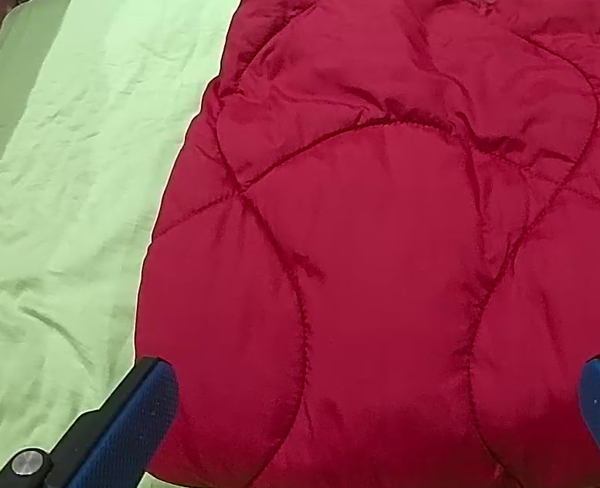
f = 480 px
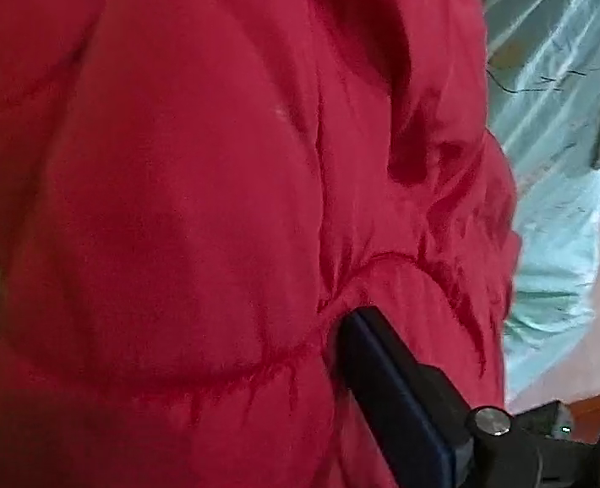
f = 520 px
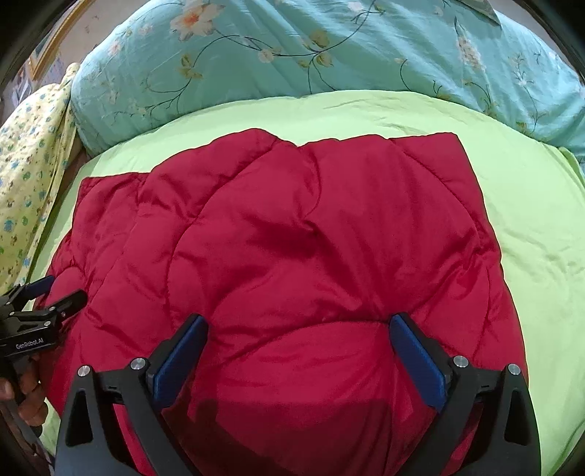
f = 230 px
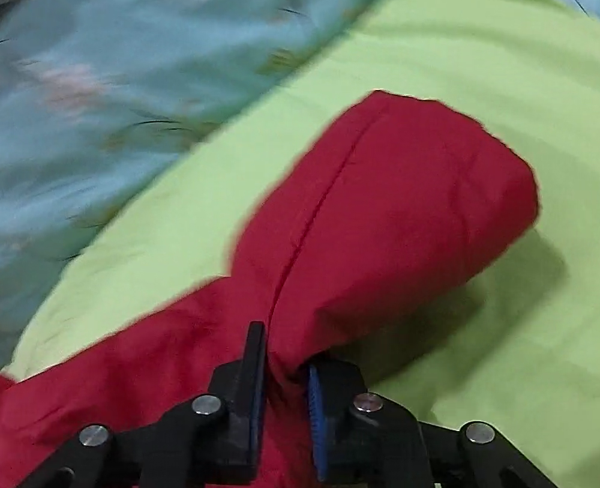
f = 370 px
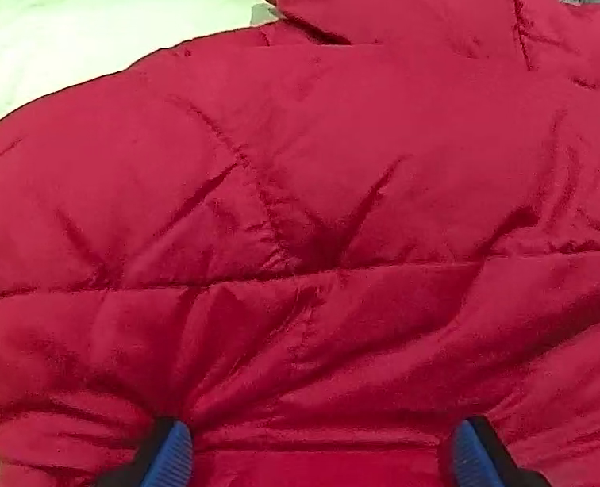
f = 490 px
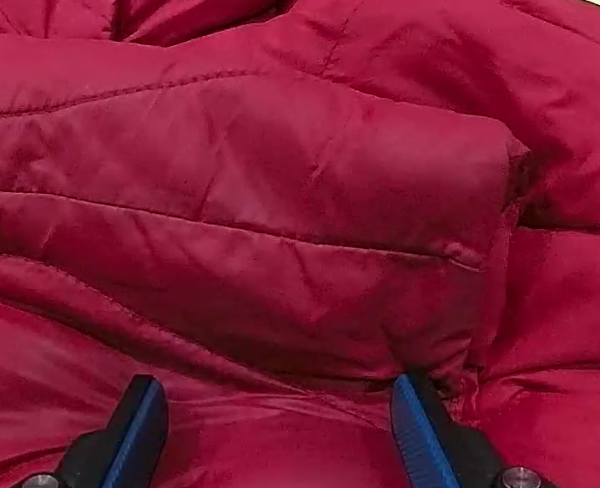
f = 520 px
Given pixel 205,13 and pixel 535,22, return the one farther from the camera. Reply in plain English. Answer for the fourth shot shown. Between pixel 205,13 and pixel 535,22, the greater distance from the camera belongs to pixel 205,13.
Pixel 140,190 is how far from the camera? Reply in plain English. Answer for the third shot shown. Pixel 140,190 has a depth from the camera of 15.1 centimeters.
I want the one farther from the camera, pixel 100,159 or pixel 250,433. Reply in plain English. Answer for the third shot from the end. Between pixel 100,159 and pixel 250,433, the one lying at greater depth is pixel 100,159.
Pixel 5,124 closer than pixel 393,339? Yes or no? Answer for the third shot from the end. No.
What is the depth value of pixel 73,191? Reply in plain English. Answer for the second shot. The z-distance from the camera to pixel 73,191 is 7.0 centimeters.
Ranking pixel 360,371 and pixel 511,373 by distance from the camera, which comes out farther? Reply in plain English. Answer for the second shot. Between pixel 360,371 and pixel 511,373, the greater distance from the camera belongs to pixel 511,373.
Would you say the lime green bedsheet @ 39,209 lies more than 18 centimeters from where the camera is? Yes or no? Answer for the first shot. Yes.
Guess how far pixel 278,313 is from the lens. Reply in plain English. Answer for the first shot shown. Looking through the camera, pixel 278,313 is about 17.7 centimeters away.
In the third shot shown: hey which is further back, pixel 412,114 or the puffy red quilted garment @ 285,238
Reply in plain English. Given pixel 412,114 and the puffy red quilted garment @ 285,238, the farther one from the lens is pixel 412,114.
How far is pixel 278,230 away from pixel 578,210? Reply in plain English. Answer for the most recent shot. The 3D distance between pixel 278,230 and pixel 578,210 comes to 6.6 centimeters.
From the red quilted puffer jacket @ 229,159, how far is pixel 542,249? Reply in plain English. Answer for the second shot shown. The distance from the red quilted puffer jacket @ 229,159 to pixel 542,249 is 95.6 centimeters.
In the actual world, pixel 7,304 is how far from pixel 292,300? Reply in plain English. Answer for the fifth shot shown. Measured in 3D, the distance from pixel 7,304 to pixel 292,300 is 7.8 centimeters.
